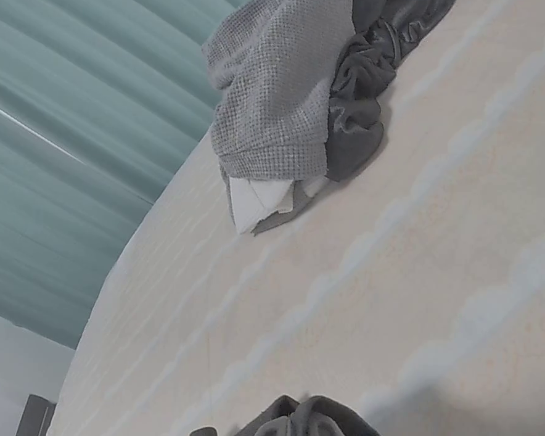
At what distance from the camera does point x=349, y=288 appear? The depth is 6.3 in.
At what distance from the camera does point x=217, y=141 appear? The depth is 8.8 in.
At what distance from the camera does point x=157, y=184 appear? The depth is 63.7 in.
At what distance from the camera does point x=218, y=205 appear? The depth is 17.4 in.
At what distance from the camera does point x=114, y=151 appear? The depth is 59.0 in.
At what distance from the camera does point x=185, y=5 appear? The depth is 47.4 in.
